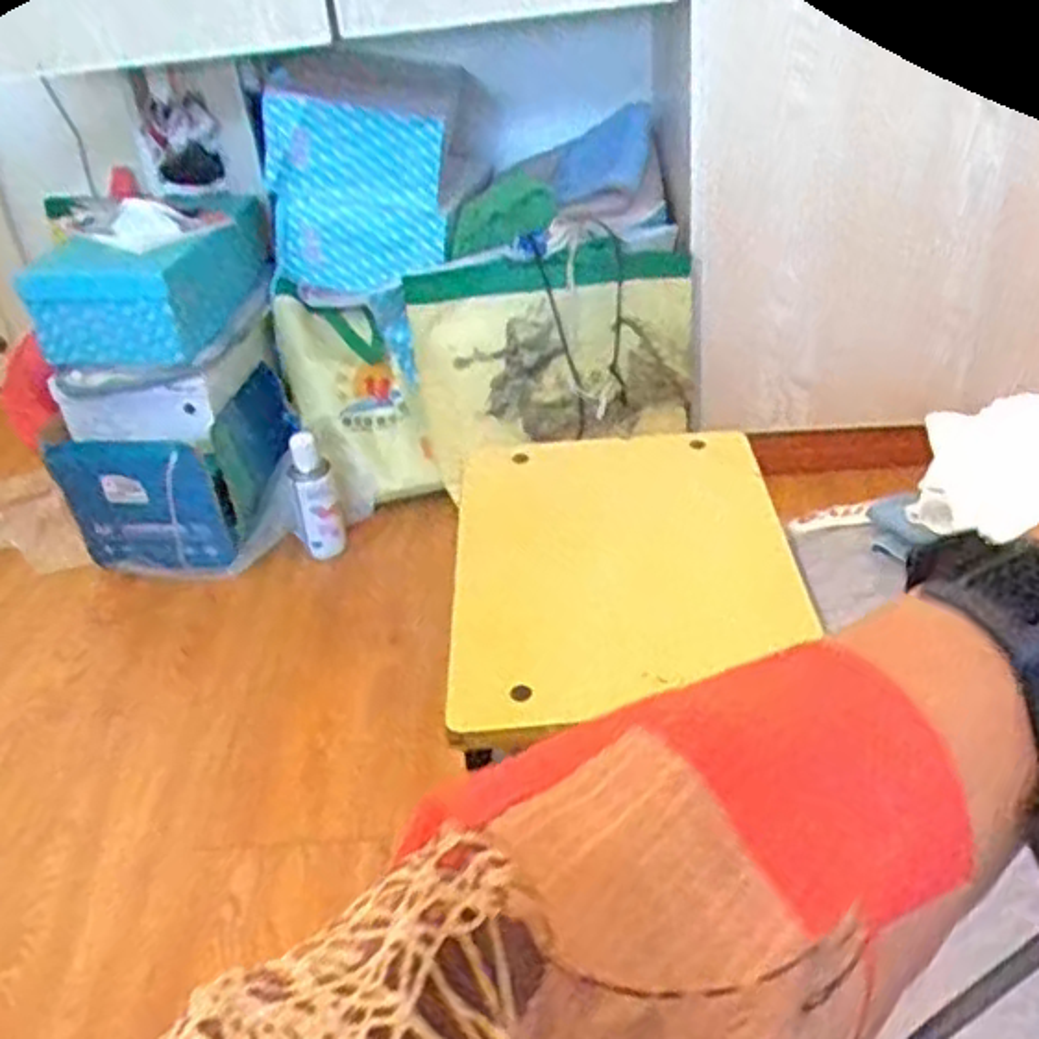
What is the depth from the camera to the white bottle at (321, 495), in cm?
139.3
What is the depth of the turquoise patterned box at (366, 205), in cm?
142.4
